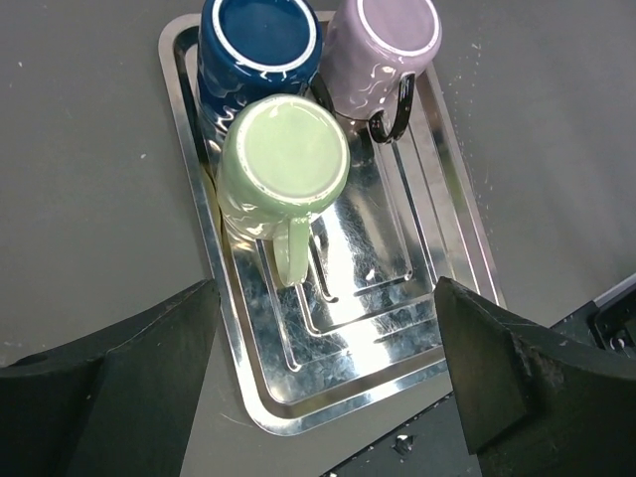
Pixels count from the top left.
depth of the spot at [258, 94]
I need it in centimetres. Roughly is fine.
26cm
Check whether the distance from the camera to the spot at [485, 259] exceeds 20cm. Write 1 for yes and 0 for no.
1
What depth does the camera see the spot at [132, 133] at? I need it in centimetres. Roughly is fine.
30cm
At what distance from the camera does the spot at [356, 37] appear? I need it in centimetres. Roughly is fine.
28cm
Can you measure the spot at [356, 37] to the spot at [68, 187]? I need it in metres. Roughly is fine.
0.24m
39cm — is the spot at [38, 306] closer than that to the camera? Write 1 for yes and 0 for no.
1
